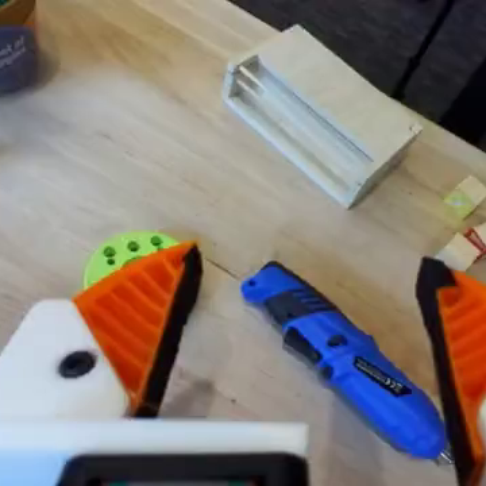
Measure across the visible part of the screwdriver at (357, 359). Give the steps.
Actual size ≈ 5.2 cm
Edge pixels: (330, 388), (375, 342)
Apparent size = √((375 − 330)² + (388 − 342)²) = 64 px
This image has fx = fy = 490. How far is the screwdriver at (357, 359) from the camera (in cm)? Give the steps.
Distance from the camera = focal length × actual size ÷ apparent size = 490 × 5.2 ÷ 64 = 39.8 cm
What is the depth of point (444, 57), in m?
2.203
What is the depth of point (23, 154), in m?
0.444
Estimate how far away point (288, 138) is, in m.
0.523
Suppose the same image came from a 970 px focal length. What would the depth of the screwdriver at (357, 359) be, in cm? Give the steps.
Distance from the camera = focal length × actual size ÷ apparent size = 970 × 5.2 ÷ 64 = 78.8 cm
